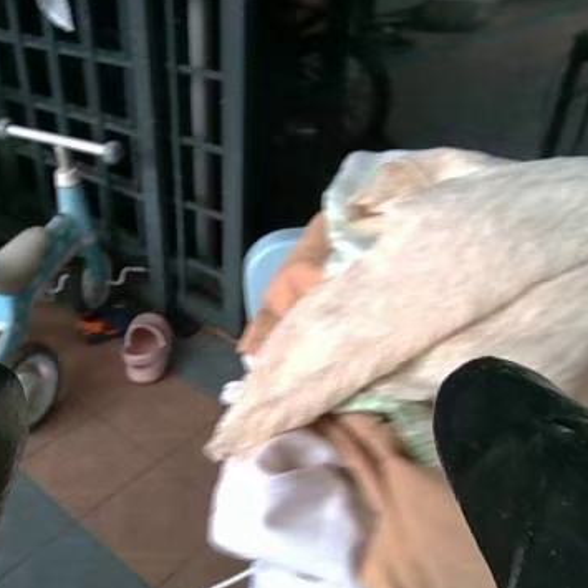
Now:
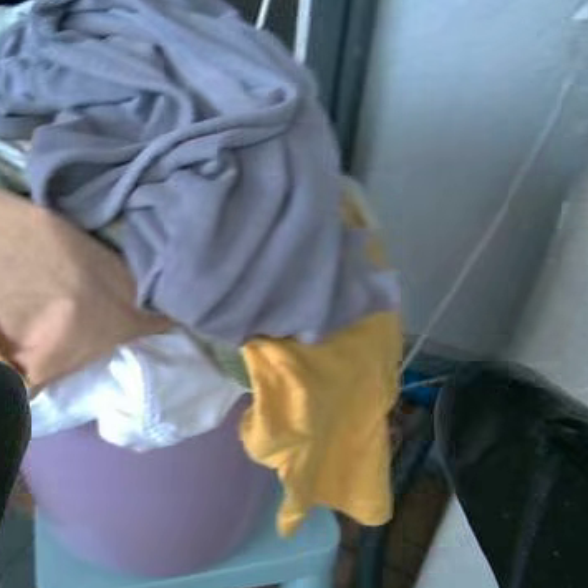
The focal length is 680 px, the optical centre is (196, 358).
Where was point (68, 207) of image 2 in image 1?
out of view
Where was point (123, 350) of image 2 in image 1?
out of view
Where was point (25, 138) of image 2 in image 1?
hidden
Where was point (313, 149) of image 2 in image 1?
out of view
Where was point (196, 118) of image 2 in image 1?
out of view
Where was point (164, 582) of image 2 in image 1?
out of view
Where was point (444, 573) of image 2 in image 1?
out of view
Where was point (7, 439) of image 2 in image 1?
on the gripper
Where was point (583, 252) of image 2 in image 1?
out of view
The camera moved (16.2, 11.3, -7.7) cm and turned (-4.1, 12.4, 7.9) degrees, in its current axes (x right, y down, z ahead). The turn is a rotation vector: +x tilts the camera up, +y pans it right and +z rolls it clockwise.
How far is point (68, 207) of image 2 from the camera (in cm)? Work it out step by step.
In image 1: out of view, so can't triangulate
Depth by eye: about 36.0 cm
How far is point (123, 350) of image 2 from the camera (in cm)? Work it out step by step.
In image 1: out of view, so can't triangulate
Depth by eye: about 35.9 cm
